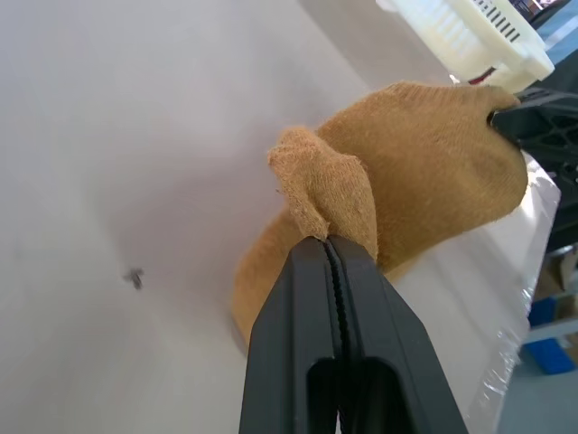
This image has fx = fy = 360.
> Find which of the mustard sock at (x=424, y=171) and the spot at pixel (x=219, y=153) lies farther from the camera.
A. the spot at pixel (x=219, y=153)
B. the mustard sock at (x=424, y=171)
A. the spot at pixel (x=219, y=153)
> What depth would a depth sensor at the camera report for the spot at pixel (x=239, y=72)?
A. 0.129 m
B. 0.071 m
C. 0.235 m
C. 0.235 m
> Tell me the distance from the camera to the spot at pixel (x=49, y=278).
A. 0.335 m
B. 0.120 m
C. 0.071 m
D. 0.200 m
B. 0.120 m
